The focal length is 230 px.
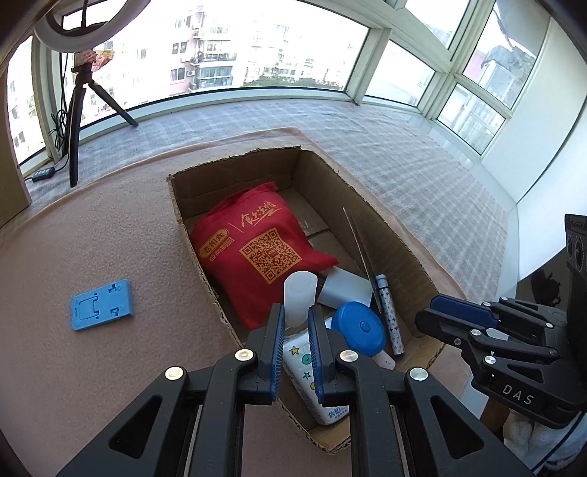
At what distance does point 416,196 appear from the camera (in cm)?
40.3

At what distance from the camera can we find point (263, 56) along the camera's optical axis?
0.464 m

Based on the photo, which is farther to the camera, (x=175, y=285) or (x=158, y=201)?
(x=158, y=201)

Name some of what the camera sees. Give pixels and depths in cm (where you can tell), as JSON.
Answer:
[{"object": "red bag", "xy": [258, 253], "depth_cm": 17.4}, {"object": "patterned lighter", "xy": [388, 316], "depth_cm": 19.4}, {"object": "white block", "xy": [345, 290], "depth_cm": 19.8}, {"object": "blue round lid", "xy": [357, 328], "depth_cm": 16.4}, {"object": "blue flat phone stand", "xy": [102, 304], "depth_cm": 15.4}, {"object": "open cardboard box", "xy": [190, 234]}]

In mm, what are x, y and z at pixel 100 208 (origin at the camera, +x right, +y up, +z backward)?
(-252, 44, -220)

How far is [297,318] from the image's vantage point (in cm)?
11.7

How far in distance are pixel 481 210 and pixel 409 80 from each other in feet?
2.582

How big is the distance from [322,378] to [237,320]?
13.3 cm

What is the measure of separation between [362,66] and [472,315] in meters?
0.819

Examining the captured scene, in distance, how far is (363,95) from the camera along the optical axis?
2.258 ft

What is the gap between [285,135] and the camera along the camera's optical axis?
408mm

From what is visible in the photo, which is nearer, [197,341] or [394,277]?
[197,341]

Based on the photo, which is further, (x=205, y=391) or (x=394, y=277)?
(x=394, y=277)

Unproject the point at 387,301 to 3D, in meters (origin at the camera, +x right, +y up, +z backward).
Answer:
(0.090, -0.059, -0.200)

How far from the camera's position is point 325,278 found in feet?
0.676

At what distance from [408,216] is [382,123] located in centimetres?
46.9

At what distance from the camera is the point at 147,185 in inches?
10.28

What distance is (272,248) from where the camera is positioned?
0.591 feet
